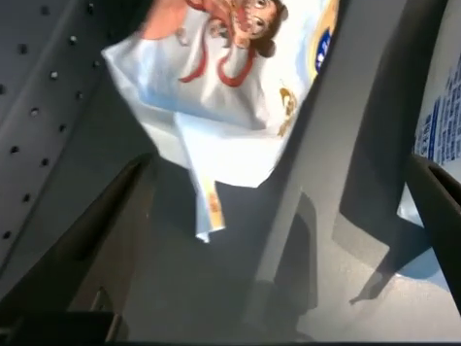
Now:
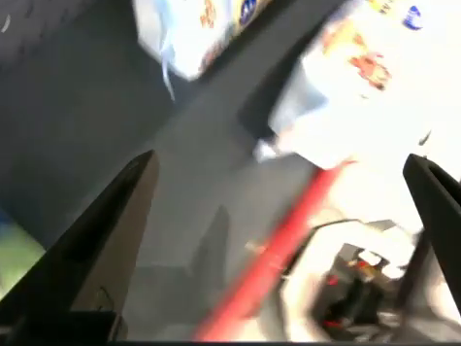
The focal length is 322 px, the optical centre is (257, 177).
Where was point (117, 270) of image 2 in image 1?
on the gripper
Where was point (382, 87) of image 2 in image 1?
out of view
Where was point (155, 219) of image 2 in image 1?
out of view
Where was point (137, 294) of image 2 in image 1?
out of view
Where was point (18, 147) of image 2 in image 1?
out of view
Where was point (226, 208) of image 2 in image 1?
out of view
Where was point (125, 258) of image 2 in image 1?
on the gripper
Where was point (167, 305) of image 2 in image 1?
out of view
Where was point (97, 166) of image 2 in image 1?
out of view
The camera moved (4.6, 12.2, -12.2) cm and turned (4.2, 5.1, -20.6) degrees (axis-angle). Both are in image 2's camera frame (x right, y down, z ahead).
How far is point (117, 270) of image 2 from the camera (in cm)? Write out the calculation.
In image 1: it moves with the camera, so can't triangulate
Depth by eye ≈ 8.9 cm
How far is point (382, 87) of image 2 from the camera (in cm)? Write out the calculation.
In image 1: out of view, so can't triangulate
Depth by eye ≈ 23.5 cm
